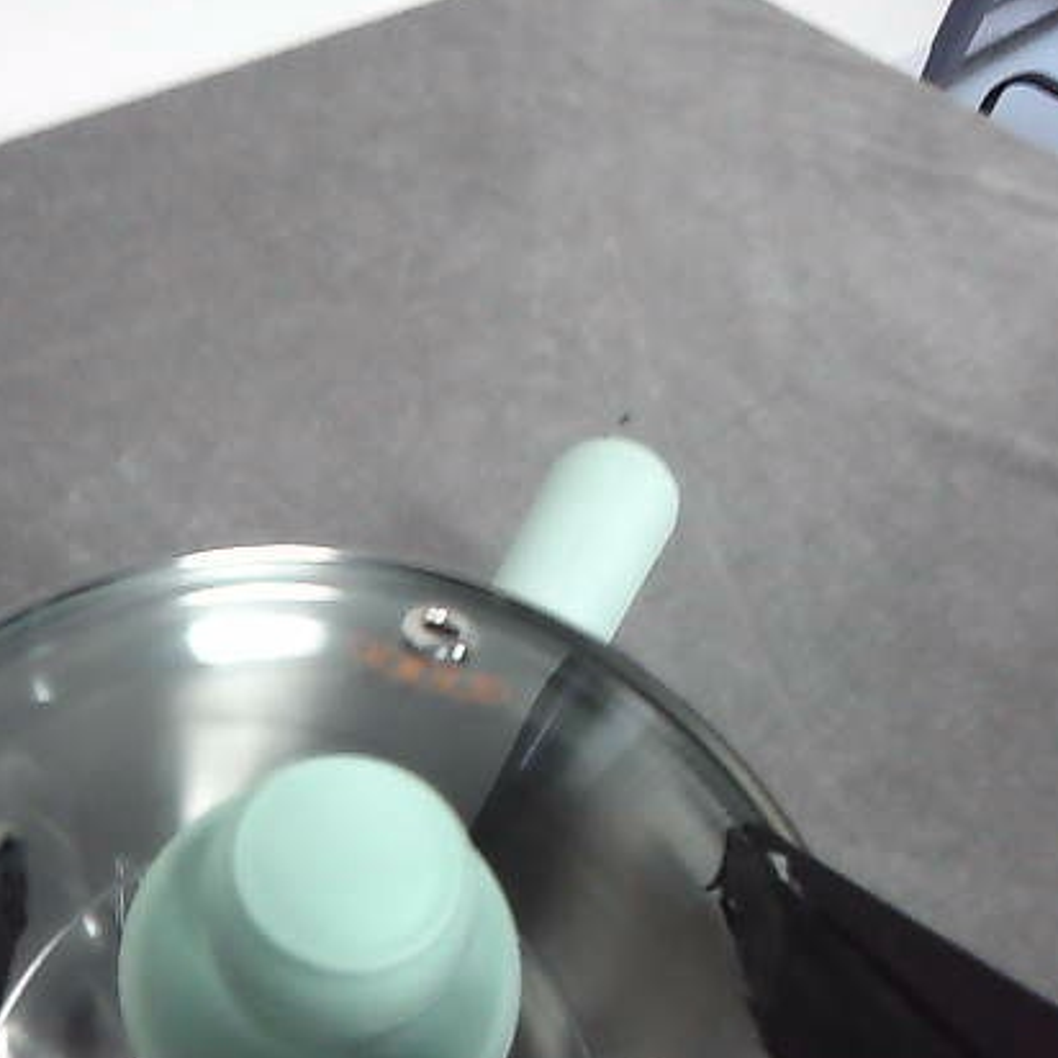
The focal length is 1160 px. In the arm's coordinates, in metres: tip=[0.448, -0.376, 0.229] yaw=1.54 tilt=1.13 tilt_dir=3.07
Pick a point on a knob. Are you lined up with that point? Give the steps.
Knob: pixel (319, 961)
Spot straight below the gripper: (381, 888)
Offset right in the image ~ -0.006 m
Offset up in the image ~ -0.007 m
Image right, in the arm's axes = (cos(yaw), sin(yaw)) = (cos(1.54), sin(1.54)) = (0.031, 1.000)
Image up, in the arm's axes = (-sin(yaw), cos(yaw)) = (-1.000, 0.031)
Move = offset right * image right + offset up * image up = -0.006 * (0.031, 1.000) + (-0.007) * (-1.000, 0.031) = (0.007, -0.006) m
Target = tip + move = (0.448, -0.376) + (0.007, -0.006) = (0.455, -0.382) m
Distance to move = sqrt(0.007**2 + (-0.006)**2) = 0.009 m
Lined up (within 0.02 m)? 0.009 < 0.02, so yes
